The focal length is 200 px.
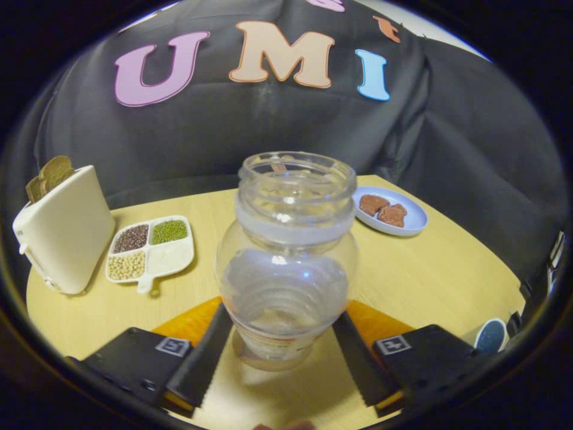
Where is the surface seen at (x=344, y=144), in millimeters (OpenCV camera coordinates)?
(208, -297, 649)

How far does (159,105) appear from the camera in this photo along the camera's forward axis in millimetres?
365

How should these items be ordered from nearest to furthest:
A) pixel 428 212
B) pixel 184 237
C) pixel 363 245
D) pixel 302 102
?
pixel 184 237 → pixel 363 245 → pixel 428 212 → pixel 302 102

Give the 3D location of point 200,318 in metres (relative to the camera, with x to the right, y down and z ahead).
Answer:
(-0.054, 0.073, 0.096)

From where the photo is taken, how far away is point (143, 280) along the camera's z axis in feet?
0.603

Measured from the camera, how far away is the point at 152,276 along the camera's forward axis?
0.192 meters

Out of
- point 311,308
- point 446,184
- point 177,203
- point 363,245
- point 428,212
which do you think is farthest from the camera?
point 446,184

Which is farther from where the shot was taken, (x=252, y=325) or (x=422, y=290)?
(x=422, y=290)

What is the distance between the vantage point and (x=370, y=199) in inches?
17.07

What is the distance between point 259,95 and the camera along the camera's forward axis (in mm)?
461

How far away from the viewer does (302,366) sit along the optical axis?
0.423 ft

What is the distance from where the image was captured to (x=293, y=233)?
67 millimetres

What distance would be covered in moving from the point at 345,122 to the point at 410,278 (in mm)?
612

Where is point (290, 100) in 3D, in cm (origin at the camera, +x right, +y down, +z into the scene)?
(1.1, -40.2, 50.2)

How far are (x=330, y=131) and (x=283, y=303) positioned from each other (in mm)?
667

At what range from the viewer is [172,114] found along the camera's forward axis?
39.9cm

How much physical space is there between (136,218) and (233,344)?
342 mm

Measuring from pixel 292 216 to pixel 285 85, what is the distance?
602 mm

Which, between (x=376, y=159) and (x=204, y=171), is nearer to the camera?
(x=204, y=171)

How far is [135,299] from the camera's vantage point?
0.169m

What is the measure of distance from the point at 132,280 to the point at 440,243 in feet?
1.812

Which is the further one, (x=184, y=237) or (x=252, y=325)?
(x=184, y=237)

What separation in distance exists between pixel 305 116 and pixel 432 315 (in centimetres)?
65.2
